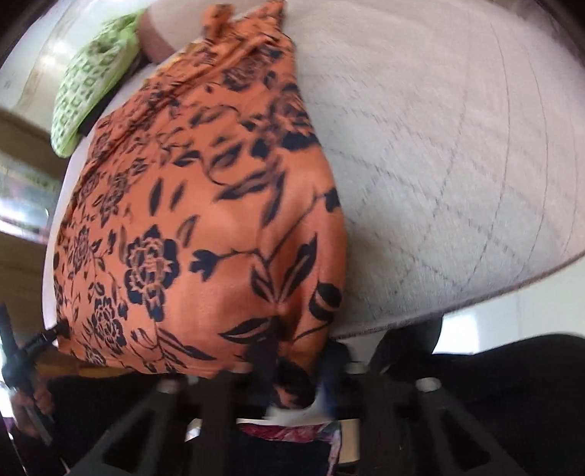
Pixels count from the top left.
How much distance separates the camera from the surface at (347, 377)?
2.7 in
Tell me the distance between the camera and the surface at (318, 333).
3.6 in
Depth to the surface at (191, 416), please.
2.2 in
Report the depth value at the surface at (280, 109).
5.4 in
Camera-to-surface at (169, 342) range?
4.6 in
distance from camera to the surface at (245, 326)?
4.1 in
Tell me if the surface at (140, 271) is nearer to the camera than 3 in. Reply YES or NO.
NO
